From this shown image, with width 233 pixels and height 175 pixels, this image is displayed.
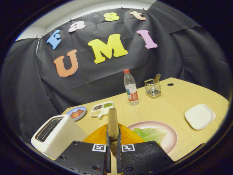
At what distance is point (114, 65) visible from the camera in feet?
2.478

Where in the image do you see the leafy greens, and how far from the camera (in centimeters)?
(149, 133), 18.1 centimeters

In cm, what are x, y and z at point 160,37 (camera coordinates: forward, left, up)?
(65.2, -54.4, 72.5)

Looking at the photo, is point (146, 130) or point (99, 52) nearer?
point (146, 130)

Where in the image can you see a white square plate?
(199, 116)

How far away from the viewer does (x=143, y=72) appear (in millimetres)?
792

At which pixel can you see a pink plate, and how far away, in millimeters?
(167, 136), 147 millimeters

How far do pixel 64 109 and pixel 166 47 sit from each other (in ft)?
5.059

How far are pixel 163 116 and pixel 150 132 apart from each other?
0.413 ft

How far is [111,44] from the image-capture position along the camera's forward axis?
27.59 inches

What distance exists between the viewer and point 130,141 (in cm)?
7.2

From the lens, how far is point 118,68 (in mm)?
765

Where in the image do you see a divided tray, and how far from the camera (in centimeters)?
(102, 109), 48.5 centimeters

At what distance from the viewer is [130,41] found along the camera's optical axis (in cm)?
69.9

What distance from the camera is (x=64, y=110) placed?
770 mm

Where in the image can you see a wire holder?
[153,87]

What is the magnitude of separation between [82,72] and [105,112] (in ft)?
1.746

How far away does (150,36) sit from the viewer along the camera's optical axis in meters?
0.670

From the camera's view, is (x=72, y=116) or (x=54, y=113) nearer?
(x=72, y=116)

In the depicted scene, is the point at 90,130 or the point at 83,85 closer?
the point at 90,130

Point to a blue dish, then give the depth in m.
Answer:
(76, 113), 0.488 m

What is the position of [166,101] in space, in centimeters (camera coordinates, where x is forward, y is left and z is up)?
(35.4, -27.3, -8.4)

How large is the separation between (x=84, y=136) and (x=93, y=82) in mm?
628
